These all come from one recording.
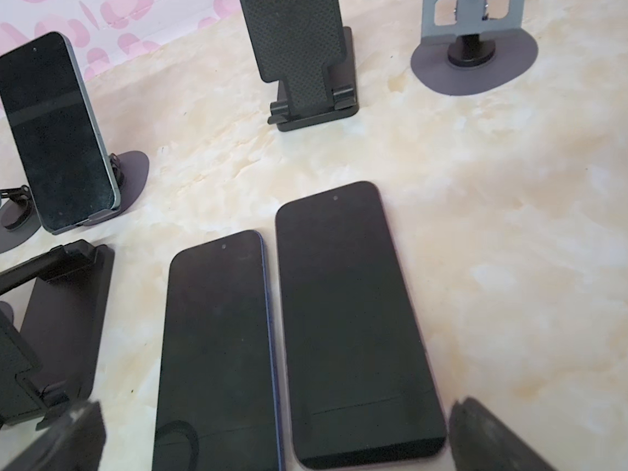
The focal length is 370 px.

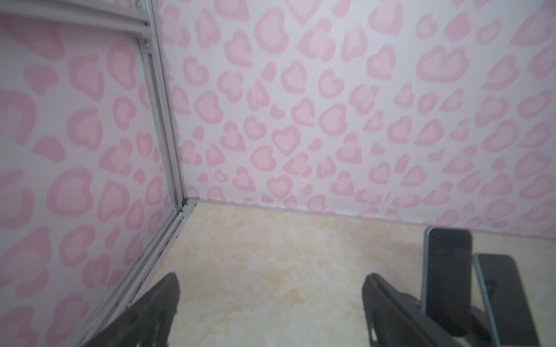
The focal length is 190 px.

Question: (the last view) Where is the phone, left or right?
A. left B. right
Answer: B.

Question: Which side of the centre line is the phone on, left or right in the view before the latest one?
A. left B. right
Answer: A.

